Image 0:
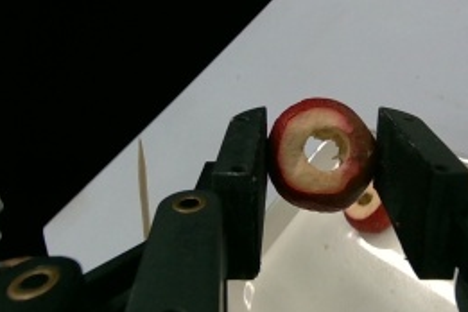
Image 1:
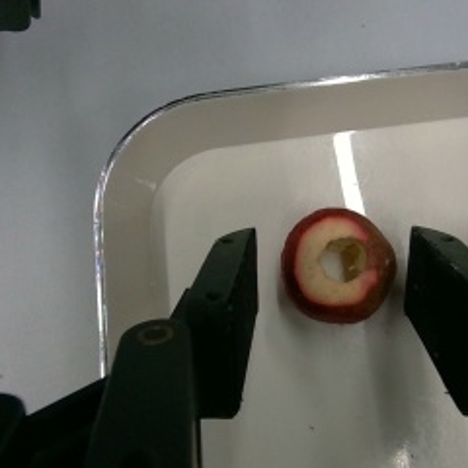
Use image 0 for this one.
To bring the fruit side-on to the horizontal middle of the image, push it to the left.
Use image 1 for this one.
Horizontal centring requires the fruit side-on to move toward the left.
